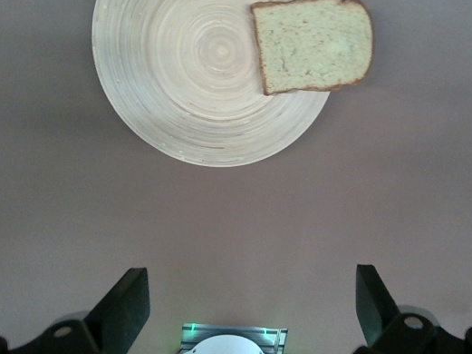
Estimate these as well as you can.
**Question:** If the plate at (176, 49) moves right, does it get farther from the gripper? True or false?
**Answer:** False

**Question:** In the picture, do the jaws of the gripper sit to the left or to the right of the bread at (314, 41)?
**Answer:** Left

